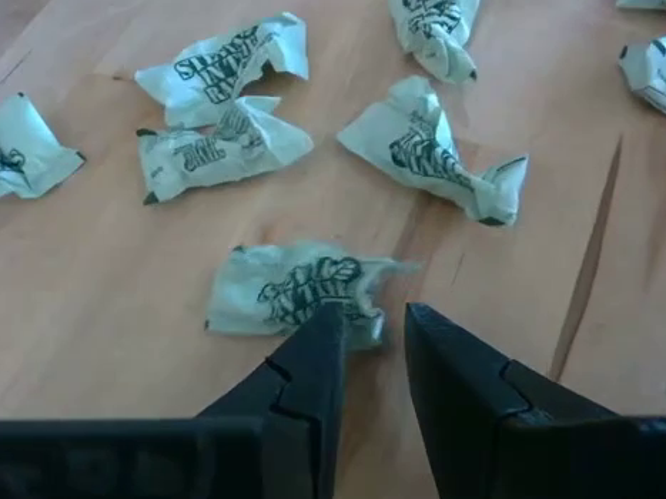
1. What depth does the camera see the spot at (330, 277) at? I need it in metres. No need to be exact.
About 0.11 m
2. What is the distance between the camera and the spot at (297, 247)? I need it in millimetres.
About 120 mm
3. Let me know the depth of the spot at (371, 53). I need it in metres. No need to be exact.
About 0.15 m
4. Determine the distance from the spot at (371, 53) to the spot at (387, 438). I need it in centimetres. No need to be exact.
About 11 cm
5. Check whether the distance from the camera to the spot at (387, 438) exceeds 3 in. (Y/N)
Y
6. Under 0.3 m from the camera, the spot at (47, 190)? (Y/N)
Y
